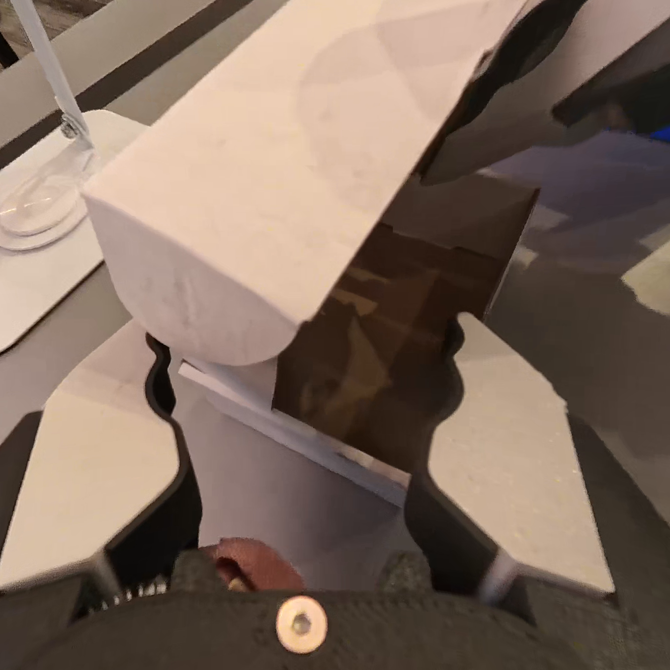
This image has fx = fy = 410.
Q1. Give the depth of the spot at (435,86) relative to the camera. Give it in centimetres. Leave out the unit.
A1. 9.3

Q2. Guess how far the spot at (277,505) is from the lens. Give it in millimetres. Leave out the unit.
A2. 187

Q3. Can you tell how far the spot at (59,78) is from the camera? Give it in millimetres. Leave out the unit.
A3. 278

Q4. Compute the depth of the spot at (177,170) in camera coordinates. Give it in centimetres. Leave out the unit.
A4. 7.5

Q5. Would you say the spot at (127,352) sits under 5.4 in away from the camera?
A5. yes

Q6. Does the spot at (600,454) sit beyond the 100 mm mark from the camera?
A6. no

